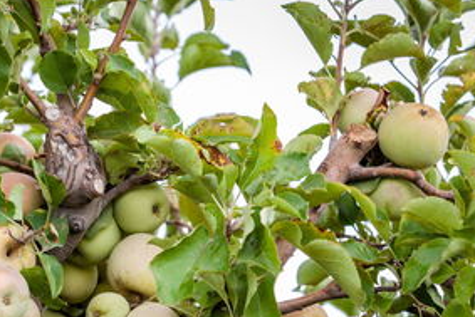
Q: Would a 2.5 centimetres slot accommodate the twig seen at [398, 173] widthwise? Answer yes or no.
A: Yes
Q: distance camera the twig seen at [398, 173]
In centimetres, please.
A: 175.8 centimetres
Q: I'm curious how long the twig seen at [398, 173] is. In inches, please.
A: 4.5 inches
